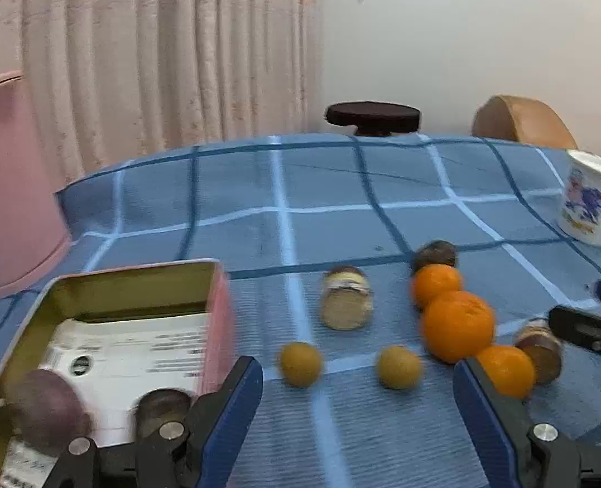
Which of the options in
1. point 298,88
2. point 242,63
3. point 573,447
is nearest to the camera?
point 573,447

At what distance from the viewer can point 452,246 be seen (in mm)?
259

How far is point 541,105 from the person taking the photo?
47.94 inches

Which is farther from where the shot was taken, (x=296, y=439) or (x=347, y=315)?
(x=347, y=315)

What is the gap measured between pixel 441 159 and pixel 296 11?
6.885ft

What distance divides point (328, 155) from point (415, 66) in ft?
7.555

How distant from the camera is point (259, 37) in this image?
1722mm

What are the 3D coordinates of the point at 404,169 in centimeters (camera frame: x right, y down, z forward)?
(13.1, -9.7, 42.1)

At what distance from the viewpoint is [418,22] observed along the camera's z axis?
2035mm

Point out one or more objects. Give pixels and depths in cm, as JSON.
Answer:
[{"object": "tin", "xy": [129, 276], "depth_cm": 22.8}]

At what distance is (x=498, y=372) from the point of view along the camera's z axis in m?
0.149

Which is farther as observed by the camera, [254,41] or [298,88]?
[298,88]

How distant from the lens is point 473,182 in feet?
1.353

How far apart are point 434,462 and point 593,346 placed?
0.098 metres

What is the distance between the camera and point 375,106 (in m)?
2.184

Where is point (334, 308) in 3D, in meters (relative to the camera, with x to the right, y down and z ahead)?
(0.022, 0.042, 0.220)

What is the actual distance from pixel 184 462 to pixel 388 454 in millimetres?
119

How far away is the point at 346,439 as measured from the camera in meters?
0.156
